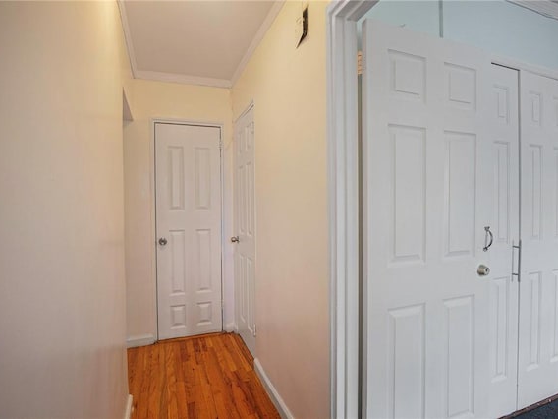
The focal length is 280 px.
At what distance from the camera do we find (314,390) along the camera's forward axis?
1368 millimetres

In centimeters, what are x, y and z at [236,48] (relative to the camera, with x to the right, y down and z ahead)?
(-34, -126, 221)

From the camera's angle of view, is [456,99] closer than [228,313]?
Yes

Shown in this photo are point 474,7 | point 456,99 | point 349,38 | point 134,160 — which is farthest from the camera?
point 134,160

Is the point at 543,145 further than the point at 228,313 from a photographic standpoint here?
No

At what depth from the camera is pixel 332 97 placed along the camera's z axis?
3.87ft

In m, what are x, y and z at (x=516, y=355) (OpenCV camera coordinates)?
(1.42, 0.87, 1.74)

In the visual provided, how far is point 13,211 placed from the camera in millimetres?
510

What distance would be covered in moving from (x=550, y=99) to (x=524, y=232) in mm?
843

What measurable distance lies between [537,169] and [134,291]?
10.4 feet

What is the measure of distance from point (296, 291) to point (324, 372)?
41 centimetres

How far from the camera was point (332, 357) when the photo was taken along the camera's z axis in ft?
3.95

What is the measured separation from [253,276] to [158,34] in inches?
76.4

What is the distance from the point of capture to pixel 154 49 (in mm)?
2190

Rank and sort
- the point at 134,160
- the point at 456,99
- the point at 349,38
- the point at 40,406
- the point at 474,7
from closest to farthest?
the point at 40,406 < the point at 349,38 < the point at 456,99 < the point at 474,7 < the point at 134,160

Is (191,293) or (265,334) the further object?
(191,293)

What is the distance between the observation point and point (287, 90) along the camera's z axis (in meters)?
1.61

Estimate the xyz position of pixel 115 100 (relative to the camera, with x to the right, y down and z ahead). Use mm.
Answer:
(-856, -567, 1459)

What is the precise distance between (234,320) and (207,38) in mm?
2522

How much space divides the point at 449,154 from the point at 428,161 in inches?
5.8

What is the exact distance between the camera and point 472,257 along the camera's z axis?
1449 mm

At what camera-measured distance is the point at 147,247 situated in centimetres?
261

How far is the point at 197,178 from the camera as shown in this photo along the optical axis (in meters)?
2.78
